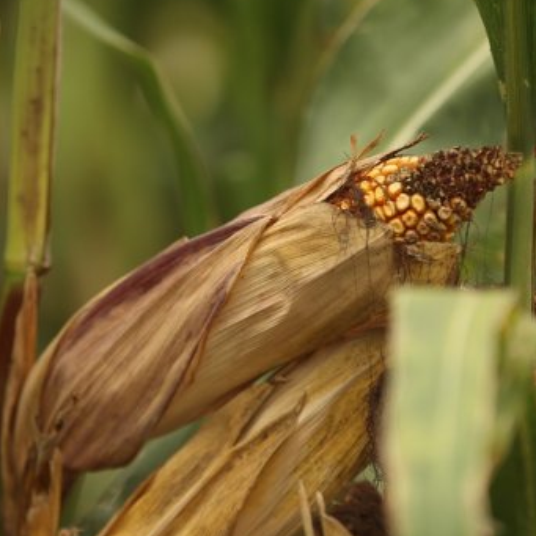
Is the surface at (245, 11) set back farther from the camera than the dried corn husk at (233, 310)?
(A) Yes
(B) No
A
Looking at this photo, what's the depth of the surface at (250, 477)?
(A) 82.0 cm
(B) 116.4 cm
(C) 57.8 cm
A
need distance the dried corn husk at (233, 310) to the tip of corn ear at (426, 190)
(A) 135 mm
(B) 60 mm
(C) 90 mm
C
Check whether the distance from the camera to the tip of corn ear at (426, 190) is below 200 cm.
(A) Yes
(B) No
A
